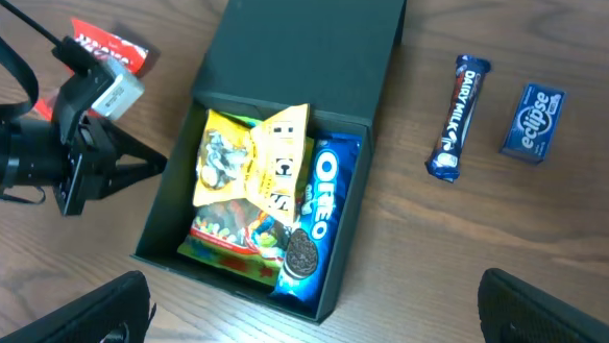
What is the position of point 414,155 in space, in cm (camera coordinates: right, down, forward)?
(12.3, -1.7, 37.7)

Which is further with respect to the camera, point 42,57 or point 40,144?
point 42,57

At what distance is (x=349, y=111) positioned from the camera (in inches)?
12.58

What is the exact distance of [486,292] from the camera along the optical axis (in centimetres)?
8.9

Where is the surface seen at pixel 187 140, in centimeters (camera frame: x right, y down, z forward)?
(-12.3, -3.3, 35.6)

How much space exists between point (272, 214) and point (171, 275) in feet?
0.578

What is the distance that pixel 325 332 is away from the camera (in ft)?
1.146

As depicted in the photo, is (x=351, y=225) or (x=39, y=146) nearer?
(x=39, y=146)

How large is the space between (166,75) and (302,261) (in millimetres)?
345

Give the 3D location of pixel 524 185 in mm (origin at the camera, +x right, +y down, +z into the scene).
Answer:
(226, 14, 342)

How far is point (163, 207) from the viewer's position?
1.120 feet

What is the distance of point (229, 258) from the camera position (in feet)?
1.188

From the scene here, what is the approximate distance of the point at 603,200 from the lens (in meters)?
0.323

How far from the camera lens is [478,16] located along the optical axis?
1.323 ft

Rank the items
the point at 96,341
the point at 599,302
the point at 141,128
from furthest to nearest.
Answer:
1. the point at 141,128
2. the point at 599,302
3. the point at 96,341

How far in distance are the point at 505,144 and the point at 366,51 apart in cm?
16.9

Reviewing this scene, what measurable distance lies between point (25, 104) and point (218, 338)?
0.290 meters

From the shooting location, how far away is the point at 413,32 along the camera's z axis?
417 mm

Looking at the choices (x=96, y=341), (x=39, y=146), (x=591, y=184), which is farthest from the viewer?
(x=591, y=184)

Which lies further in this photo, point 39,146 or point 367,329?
point 367,329

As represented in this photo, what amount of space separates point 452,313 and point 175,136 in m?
0.391

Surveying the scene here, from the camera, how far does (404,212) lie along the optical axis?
0.363 m

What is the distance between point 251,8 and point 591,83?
378 mm
